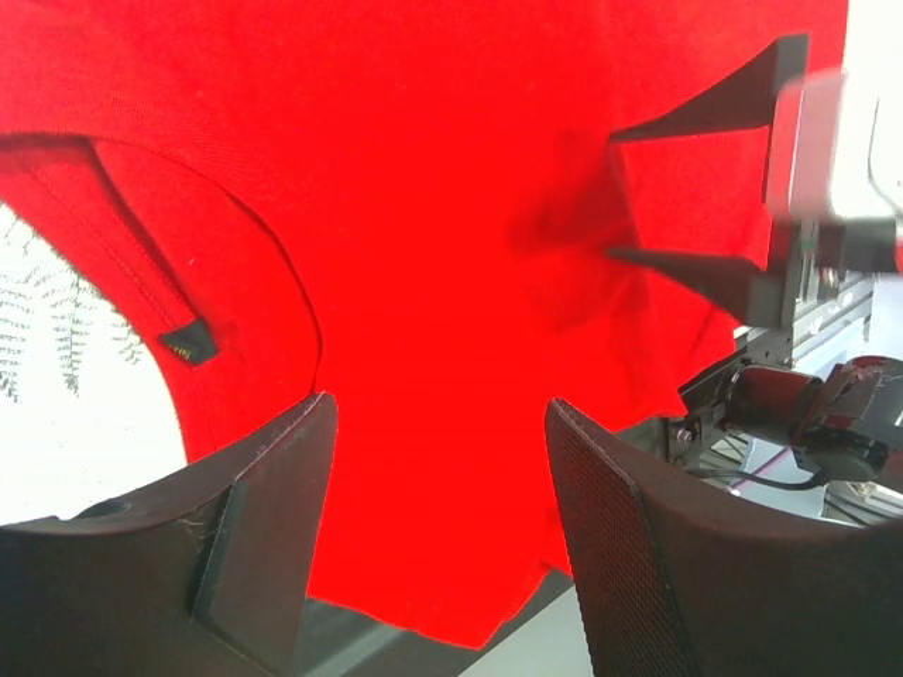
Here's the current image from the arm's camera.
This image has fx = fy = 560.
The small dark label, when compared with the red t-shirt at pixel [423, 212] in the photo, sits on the left.
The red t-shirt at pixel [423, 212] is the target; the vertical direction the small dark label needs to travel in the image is up.
